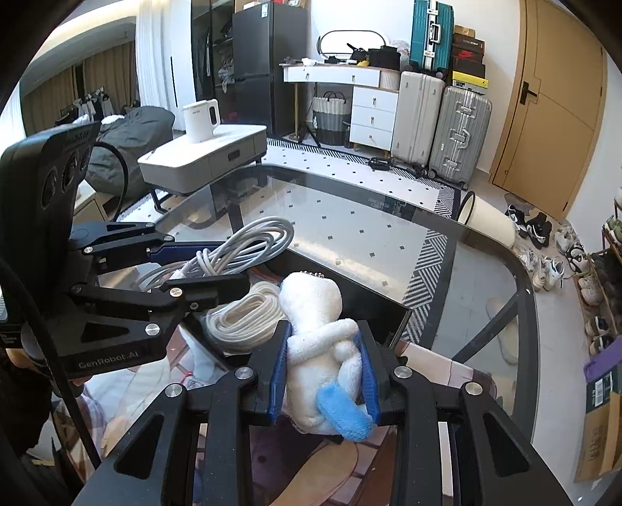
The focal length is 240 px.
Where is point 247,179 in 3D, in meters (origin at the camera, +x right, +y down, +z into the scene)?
(-0.179, -0.217, 0.525)

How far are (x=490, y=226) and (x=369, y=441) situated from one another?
1046 mm

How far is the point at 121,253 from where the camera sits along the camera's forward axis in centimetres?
11.9

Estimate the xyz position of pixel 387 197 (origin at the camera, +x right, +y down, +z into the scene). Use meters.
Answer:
(0.129, -0.143, 0.448)

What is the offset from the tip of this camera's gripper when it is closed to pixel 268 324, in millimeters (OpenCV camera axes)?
(-49, 11, 74)

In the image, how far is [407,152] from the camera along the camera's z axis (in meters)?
1.539

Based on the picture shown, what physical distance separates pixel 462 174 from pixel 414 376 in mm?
1783

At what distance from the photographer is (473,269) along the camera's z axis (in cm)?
35.2

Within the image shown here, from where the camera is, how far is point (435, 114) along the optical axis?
4.043ft

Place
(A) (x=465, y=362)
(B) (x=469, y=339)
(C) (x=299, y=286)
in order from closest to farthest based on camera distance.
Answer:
(C) (x=299, y=286)
(A) (x=465, y=362)
(B) (x=469, y=339)

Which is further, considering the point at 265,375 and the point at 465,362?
the point at 465,362

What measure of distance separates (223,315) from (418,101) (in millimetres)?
1723

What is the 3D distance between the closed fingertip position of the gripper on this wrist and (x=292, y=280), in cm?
3.6

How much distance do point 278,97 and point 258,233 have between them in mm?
2198

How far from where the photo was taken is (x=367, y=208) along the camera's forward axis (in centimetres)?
44.1

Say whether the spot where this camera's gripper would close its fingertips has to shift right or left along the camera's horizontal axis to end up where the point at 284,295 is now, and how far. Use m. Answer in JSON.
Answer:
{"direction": "left", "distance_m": 0.022}

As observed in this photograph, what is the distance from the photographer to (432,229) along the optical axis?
0.425 meters

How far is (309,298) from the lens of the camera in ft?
0.408

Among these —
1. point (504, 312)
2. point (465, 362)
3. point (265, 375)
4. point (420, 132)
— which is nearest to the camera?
point (265, 375)

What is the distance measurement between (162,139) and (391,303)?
1.932 meters

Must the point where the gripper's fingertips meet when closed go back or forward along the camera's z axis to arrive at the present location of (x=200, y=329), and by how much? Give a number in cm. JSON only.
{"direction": "forward", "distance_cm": 5.8}

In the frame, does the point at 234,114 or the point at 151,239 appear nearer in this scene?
the point at 151,239

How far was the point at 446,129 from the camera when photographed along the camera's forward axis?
1248mm

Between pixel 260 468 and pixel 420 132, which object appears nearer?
pixel 260 468

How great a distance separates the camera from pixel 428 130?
1.330m

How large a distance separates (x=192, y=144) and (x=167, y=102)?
2.567m

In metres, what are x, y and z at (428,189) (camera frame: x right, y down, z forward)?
(0.703, -0.529, 1.411)
